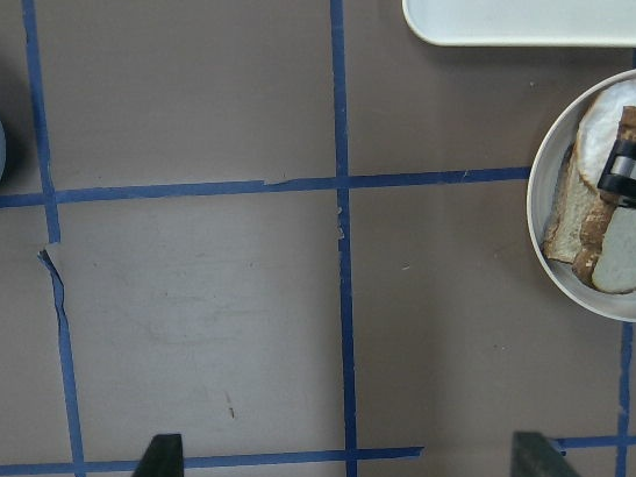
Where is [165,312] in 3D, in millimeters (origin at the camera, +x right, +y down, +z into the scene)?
(-129, 62, 451)

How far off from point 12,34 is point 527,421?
0.534m

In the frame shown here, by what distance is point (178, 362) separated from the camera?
457mm

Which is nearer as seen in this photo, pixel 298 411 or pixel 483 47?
pixel 483 47

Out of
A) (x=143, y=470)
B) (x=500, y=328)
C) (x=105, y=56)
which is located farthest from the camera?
(x=500, y=328)

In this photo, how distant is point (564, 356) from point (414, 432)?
14.5cm

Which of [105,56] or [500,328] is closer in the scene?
[105,56]

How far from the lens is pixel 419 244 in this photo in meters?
0.452

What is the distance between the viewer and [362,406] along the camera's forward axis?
46.7cm

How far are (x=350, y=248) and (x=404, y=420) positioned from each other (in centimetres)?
16.0

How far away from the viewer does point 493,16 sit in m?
0.430

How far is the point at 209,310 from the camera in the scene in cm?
45.2

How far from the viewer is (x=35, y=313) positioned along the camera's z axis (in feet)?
1.465

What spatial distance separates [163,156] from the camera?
0.435m

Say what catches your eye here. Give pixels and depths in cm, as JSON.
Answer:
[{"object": "tanner slice", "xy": [566, 216], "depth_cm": 42.9}, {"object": "plate", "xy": [542, 204], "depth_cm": 44.0}]

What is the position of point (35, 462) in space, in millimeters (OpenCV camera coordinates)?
(-249, 198, 462)

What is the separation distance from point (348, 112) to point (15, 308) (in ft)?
1.057

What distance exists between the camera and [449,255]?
0.454m
